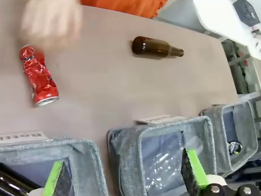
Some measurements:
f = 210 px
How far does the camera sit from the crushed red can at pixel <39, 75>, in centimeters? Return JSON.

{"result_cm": 38.1}

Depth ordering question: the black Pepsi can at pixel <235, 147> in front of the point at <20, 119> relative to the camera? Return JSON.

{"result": false}

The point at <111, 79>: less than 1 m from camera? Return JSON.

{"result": true}

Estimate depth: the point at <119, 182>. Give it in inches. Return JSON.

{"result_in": 16.5}

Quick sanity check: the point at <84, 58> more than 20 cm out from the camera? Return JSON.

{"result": true}

